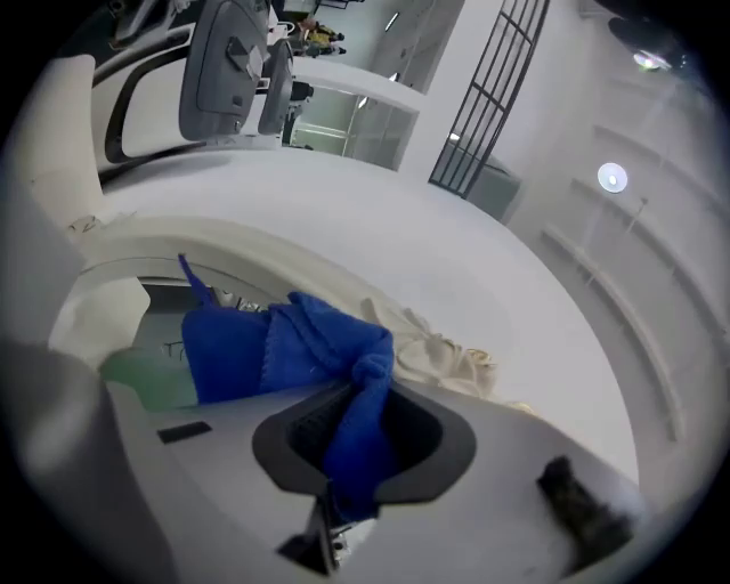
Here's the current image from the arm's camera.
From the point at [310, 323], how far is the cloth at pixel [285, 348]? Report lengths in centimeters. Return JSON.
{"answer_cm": 2.3}

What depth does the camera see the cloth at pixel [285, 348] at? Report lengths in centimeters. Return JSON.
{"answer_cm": 10.1}

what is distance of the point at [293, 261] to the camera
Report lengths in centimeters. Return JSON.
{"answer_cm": 14.3}

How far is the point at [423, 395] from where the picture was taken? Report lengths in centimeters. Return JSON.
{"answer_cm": 7.7}

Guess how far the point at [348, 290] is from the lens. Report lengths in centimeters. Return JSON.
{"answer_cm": 13.8}

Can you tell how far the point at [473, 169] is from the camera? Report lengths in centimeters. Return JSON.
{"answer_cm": 224.0}

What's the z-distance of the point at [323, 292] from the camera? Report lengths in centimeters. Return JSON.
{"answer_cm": 13.1}

